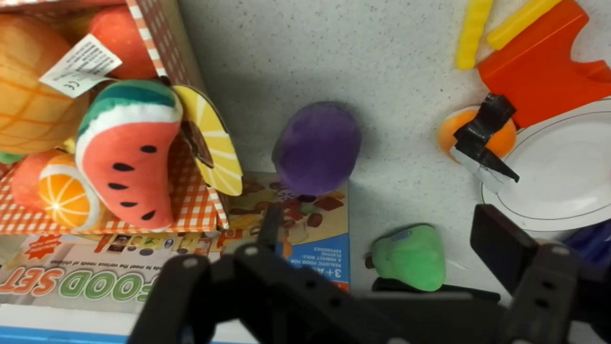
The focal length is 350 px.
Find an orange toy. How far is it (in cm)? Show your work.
Location: (548, 84)
Endpoints: (522, 32), (579, 106)
Size in the image = sqrt((579 - 522)^2 + (106 - 32)^2) = 93 px
Real size ≈ 7.0 cm
Distance from the camera = focal length * real size / size in the image = 350 * 7.0 / 93 = 26.3 cm
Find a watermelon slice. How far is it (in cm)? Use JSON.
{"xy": [130, 125], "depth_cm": 18.2}
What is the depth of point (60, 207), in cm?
24.9
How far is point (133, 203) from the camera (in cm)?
23.2
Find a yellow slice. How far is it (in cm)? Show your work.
Location: (204, 132)
Endpoints: (182, 85), (234, 195)
Size in the image = sqrt((234 - 182)^2 + (195 - 85)^2) = 122 px
Real size ≈ 7.5 cm
Distance from the camera = focal length * real size / size in the image = 350 * 7.5 / 122 = 21.5 cm
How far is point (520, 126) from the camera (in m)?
0.280
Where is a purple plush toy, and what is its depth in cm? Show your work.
Location: (317, 147)
Endpoints: (294, 191), (341, 108)
Size in the image = sqrt((341 - 294)^2 + (191 - 108)^2) = 95 px
Real size ≈ 8.1 cm
Distance from the camera = focal length * real size / size in the image = 350 * 8.1 / 95 = 29.8 cm
